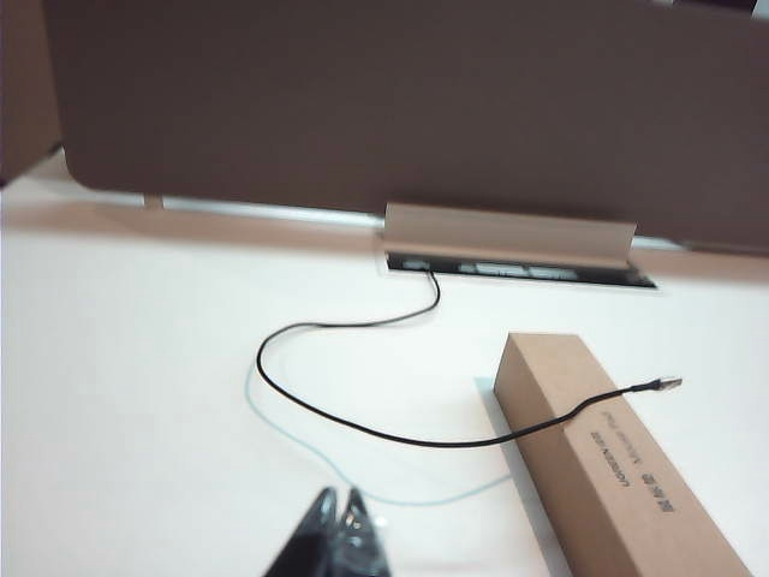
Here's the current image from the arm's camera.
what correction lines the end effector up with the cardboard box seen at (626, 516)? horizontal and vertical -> 14 centimeters to the right; 19 centimeters down
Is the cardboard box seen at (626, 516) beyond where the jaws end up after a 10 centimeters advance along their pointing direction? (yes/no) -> yes
